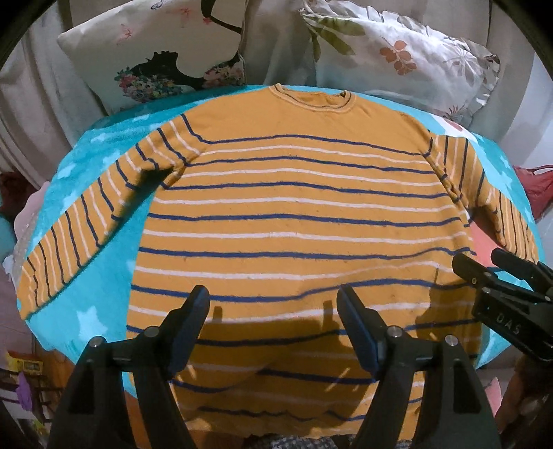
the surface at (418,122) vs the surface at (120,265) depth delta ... 90 millimeters.
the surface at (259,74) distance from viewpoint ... 369 millimeters.
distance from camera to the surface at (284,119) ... 273 millimeters.
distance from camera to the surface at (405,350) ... 59 millimeters.
